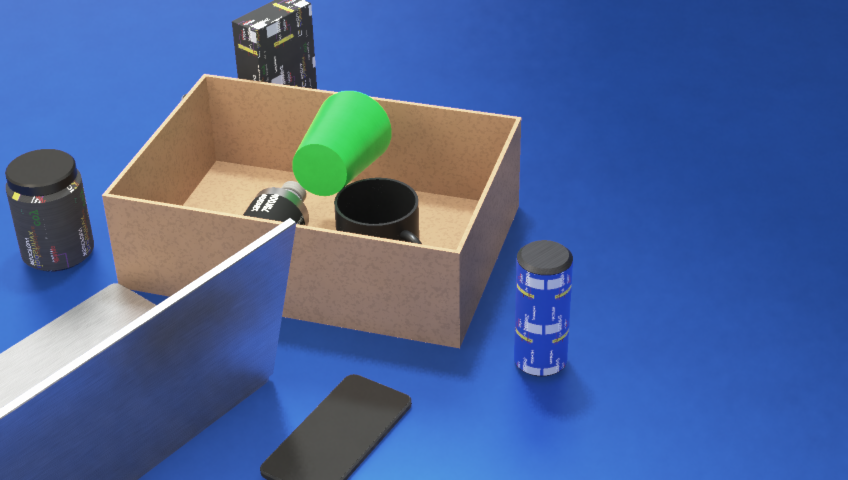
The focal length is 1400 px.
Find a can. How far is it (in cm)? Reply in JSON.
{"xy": [542, 307], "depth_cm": 132.6}
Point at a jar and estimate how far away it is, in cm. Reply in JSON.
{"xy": [49, 210], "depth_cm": 148.1}
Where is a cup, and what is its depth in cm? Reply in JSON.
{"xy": [341, 142], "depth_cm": 145.1}
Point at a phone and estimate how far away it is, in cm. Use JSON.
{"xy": [338, 432], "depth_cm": 131.2}
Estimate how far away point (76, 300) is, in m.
1.492
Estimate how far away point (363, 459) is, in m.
1.290
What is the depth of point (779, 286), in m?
1.492
